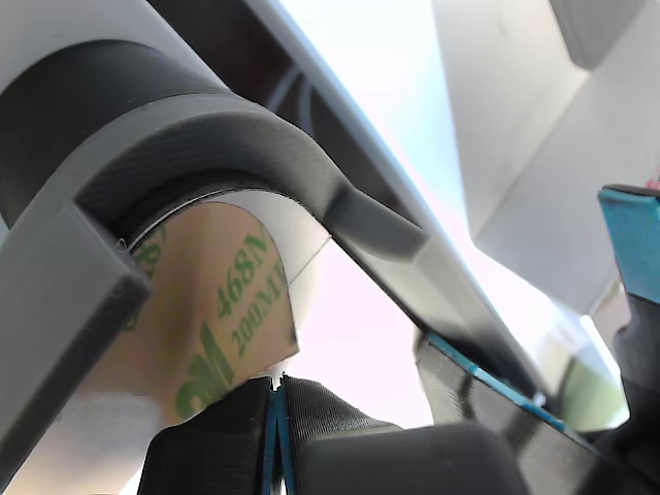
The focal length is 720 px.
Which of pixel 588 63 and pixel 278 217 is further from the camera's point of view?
pixel 588 63

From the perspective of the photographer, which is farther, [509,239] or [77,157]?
[509,239]

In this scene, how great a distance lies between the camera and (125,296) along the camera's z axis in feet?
0.277

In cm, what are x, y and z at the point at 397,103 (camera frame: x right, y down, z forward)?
(2.2, -6.2, 27.1)

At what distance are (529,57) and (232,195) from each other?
0.244m

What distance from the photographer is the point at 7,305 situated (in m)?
0.090

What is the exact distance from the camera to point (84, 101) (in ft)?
0.377

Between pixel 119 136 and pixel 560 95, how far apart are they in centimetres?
28.8

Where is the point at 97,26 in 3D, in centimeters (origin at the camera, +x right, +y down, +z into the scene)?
(-5.4, -5.2, 13.9)

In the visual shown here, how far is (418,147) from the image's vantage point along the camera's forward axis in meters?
0.291

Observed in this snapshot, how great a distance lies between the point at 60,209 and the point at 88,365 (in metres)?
0.025

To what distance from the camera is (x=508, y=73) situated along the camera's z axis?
305mm

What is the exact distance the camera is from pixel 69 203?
0.096m

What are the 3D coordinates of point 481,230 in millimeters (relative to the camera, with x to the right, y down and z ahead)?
(68, -17, 346)

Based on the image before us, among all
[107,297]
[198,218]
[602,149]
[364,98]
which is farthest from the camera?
[602,149]

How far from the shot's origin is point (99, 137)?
0.102 meters

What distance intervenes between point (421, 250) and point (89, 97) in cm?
6.5

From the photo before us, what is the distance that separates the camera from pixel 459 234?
33.6cm

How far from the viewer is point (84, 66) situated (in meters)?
0.128

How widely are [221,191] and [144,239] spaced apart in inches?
0.56

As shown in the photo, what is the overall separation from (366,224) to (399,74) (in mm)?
152

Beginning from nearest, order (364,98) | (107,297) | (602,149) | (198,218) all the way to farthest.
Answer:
(107,297) < (198,218) < (364,98) < (602,149)
